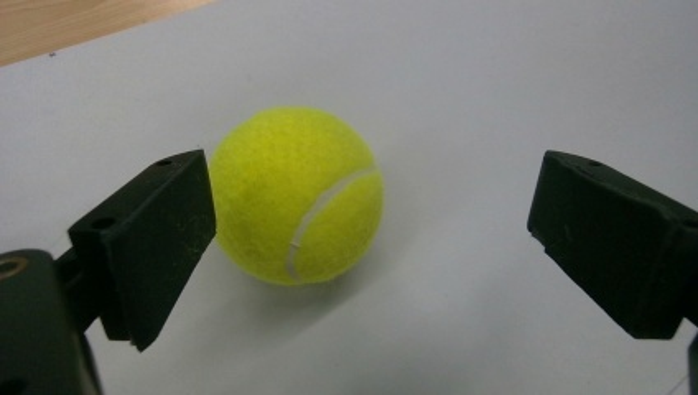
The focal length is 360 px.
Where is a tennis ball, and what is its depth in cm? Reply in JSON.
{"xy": [297, 180], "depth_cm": 10.6}
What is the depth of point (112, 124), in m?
0.183
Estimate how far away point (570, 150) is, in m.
0.195
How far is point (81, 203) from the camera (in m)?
0.164
